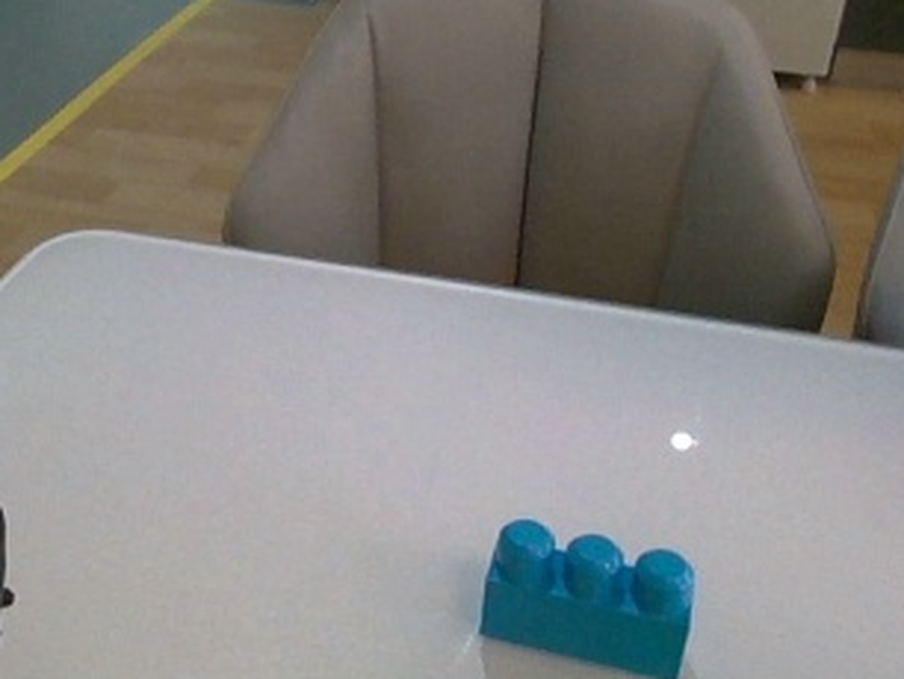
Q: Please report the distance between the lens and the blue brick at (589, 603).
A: The depth is 543 millimeters.
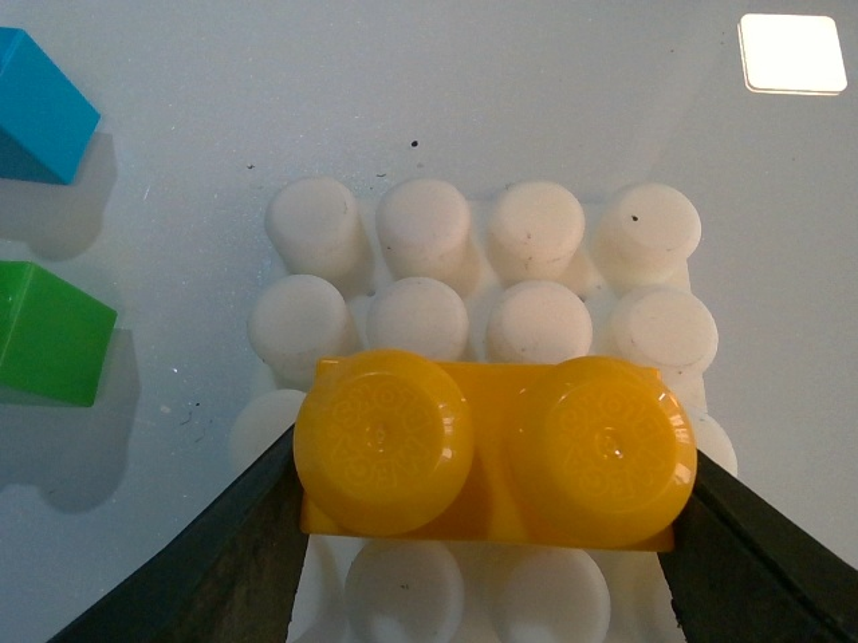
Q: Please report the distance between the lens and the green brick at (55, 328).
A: The depth is 140 millimeters.
